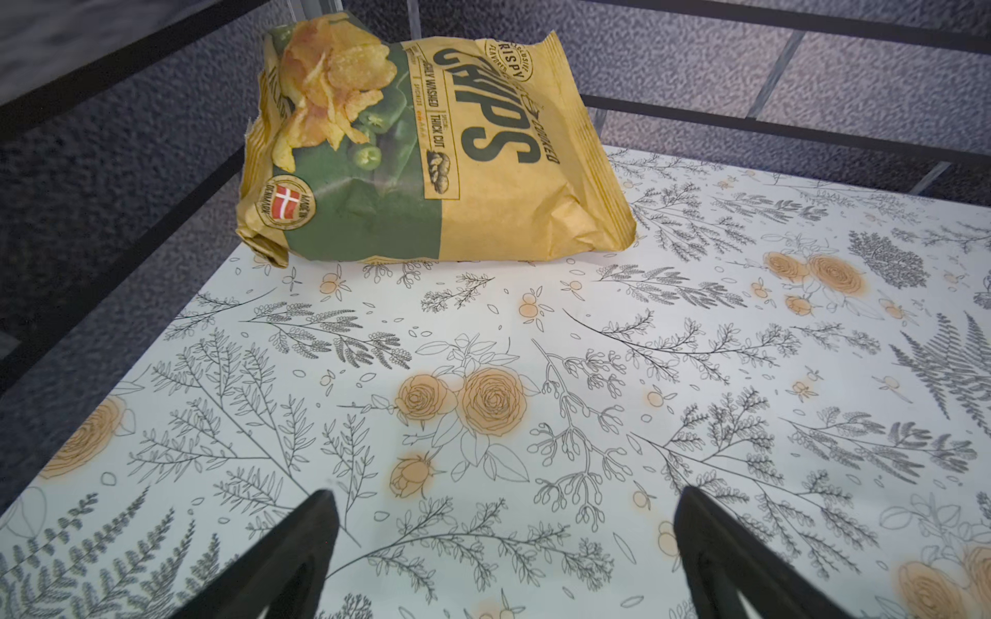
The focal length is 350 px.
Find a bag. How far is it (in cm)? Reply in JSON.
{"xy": [425, 149], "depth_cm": 20.4}
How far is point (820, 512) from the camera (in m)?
0.17
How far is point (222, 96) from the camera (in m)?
0.28
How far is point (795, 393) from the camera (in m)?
0.21
